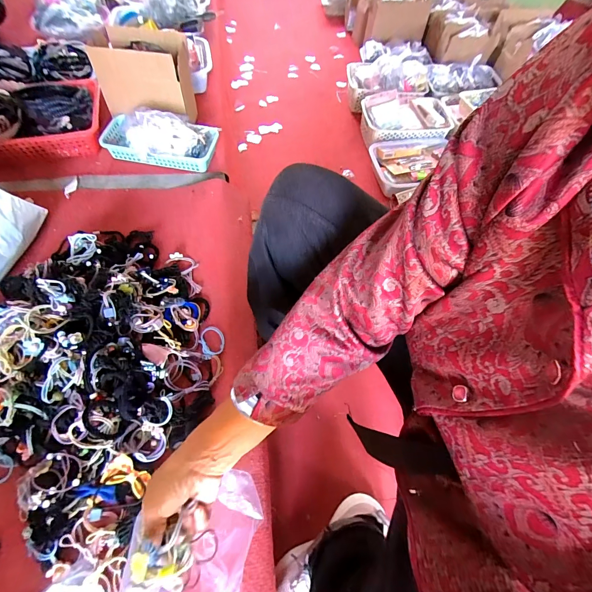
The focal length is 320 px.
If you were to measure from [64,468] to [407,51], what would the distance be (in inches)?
68.36

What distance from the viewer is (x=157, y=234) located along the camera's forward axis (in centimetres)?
67.4

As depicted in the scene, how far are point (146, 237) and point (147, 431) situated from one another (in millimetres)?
392

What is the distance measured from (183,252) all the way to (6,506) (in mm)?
474

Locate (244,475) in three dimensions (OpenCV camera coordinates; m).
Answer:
(-0.064, 0.219, 0.387)

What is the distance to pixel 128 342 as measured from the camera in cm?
49.6

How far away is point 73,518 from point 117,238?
1.623 feet

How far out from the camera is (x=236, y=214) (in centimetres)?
71.6

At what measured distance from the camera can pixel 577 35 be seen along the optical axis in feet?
0.50

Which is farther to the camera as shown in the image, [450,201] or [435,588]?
[435,588]

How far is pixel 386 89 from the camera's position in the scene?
3.933ft

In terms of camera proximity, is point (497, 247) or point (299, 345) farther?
point (299, 345)

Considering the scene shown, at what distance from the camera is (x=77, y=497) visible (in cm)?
42.5

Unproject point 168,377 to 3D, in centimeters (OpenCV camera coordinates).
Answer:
(-20.9, 13.3, 51.5)

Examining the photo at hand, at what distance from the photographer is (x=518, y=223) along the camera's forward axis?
0.16 m

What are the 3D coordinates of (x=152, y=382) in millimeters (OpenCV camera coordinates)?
(-232, 140, 507)

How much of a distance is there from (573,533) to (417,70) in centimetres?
154.8

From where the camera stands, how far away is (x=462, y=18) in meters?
1.51

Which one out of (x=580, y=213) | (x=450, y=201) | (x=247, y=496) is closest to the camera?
(x=580, y=213)

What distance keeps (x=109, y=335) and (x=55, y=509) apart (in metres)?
0.23

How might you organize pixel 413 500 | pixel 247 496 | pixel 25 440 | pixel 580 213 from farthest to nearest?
pixel 25 440, pixel 247 496, pixel 413 500, pixel 580 213

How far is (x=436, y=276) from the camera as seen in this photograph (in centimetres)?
22.3
